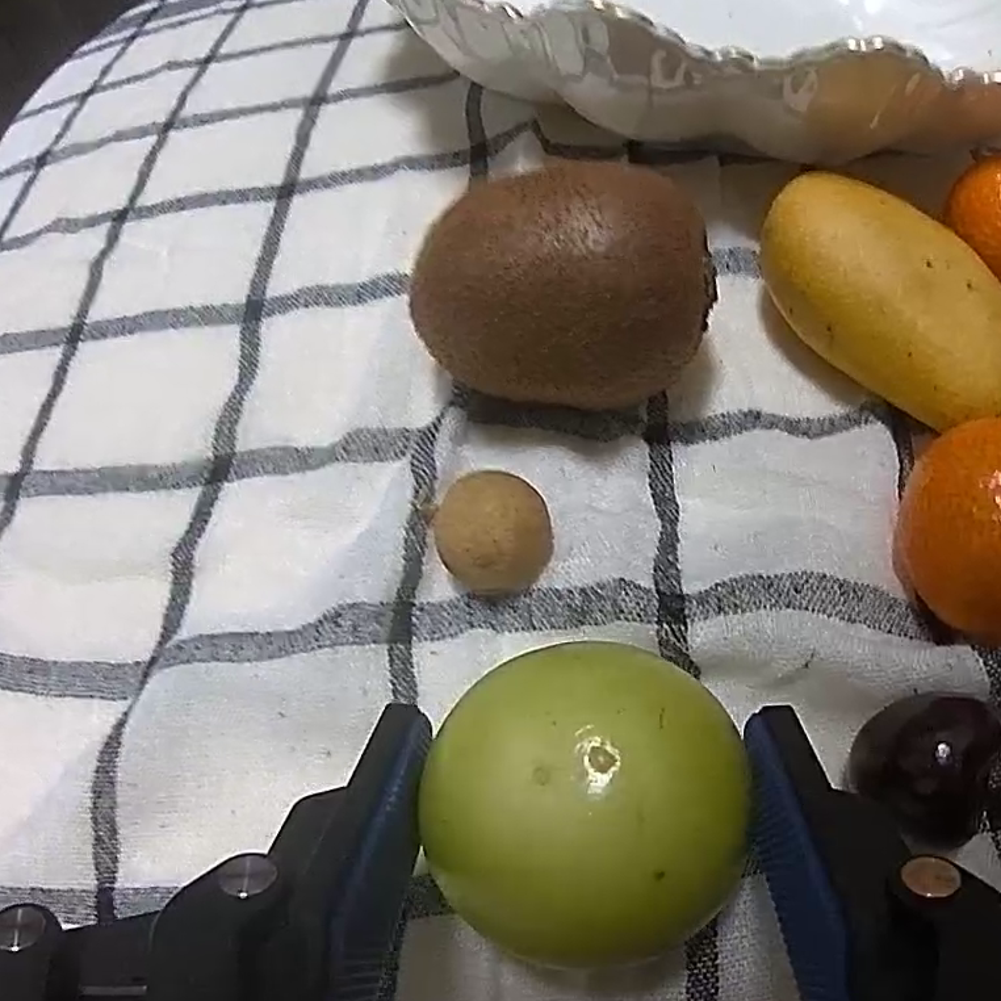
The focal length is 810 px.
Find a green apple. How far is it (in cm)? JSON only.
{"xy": [585, 786], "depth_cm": 9.3}
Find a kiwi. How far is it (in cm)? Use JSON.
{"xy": [556, 281], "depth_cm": 14.7}
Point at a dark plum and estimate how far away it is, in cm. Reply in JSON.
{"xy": [928, 756], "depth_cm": 12.1}
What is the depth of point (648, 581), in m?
0.15
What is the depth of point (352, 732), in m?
0.14
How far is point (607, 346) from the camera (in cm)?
15.3
